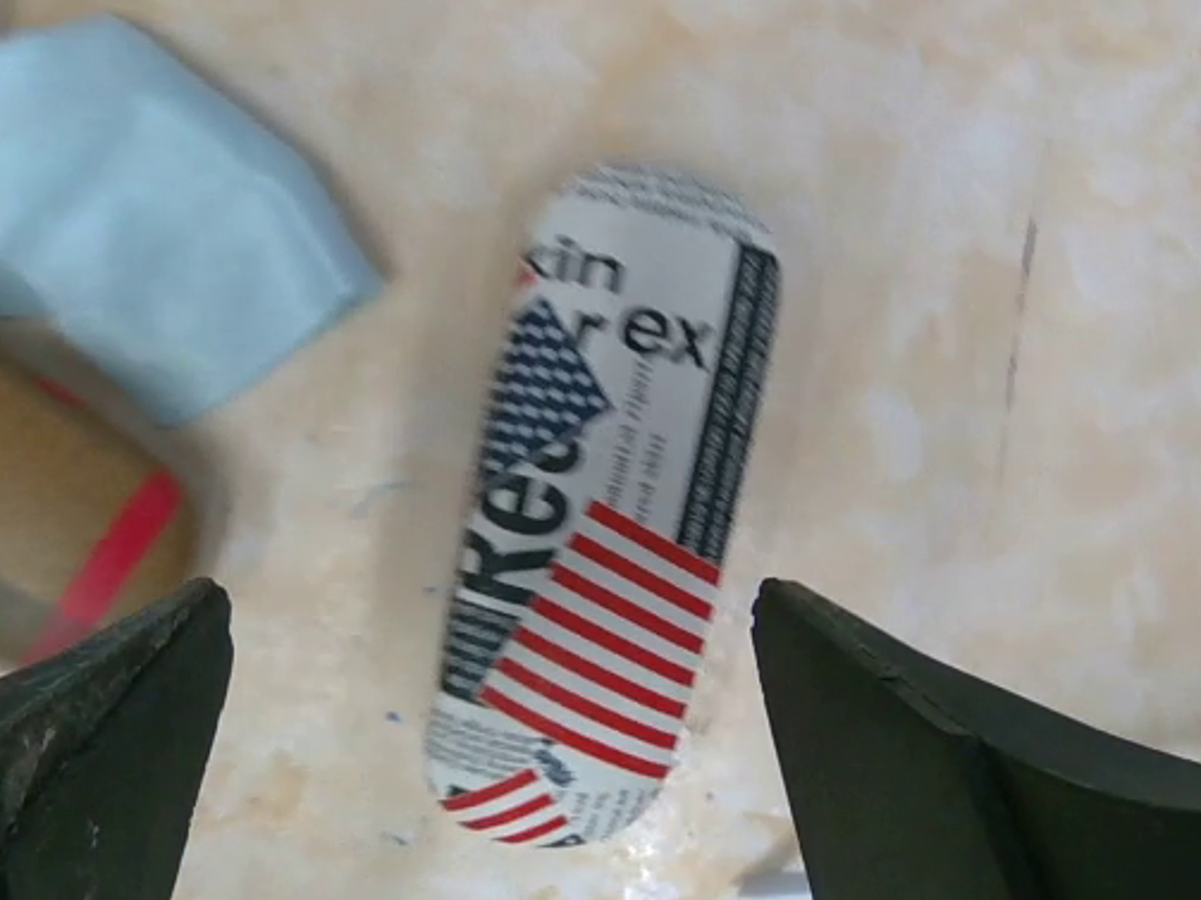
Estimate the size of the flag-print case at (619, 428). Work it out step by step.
True size ≈ 15.7 cm
Edges: (534, 843), (672, 172)
Size in pixels = √((672 − 534)² + (843 − 172)²) = 685 px
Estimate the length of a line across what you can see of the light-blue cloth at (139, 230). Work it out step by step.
True size ≈ 9.8 cm
Edges: (5, 39), (247, 385)
Size in pixels = √((247 − 5)² + (385 − 39)²) = 422 px
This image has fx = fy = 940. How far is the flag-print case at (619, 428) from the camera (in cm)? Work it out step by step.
Distance = focal length × true size / size in pixels = 940 × 15.7 / 685 = 21.5 cm
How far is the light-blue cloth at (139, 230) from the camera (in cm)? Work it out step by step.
Distance = focal length × true size / size in pixels = 940 × 9.8 / 422 = 21.8 cm
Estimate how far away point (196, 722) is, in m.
0.132
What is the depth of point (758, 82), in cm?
23.0
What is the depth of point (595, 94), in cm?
23.0
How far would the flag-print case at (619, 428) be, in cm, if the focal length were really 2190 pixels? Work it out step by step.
Distance = focal length × true size / size in pixels = 2190 × 15.7 / 685 = 50.2 cm
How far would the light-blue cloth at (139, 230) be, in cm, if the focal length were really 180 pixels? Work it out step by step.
Distance = focal length × true size / size in pixels = 180 × 9.8 / 422 = 4.2 cm
